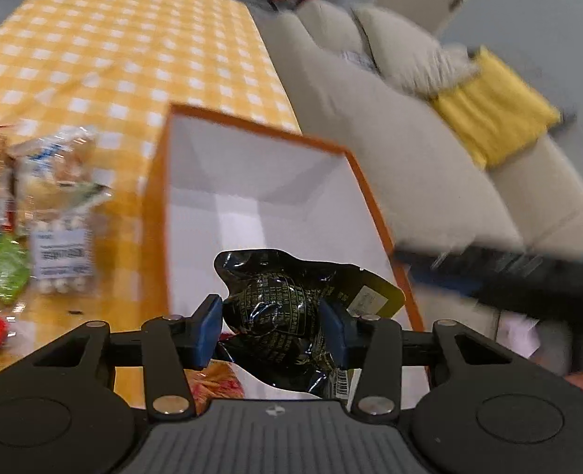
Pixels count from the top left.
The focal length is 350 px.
Does the orange box at <255, 128> fall at a range of less than 0.5 metres from the camera?
Yep

Does the yellow cushion at <493, 109> fall at a range of less than 0.46 metres from the camera?
Nope

Find the distance between the point at <521, 30> and the camera. Round it. Reply in plain English.
Roughly 1.11 metres.

I need to know: is the black-and-gold snack pouch at <287, 320> over 0.08 metres from the camera?
Yep

What's the distance from my viewpoint to the beige sofa at <414, 151>? Round it. Reply in plain English.
0.80 metres or so.

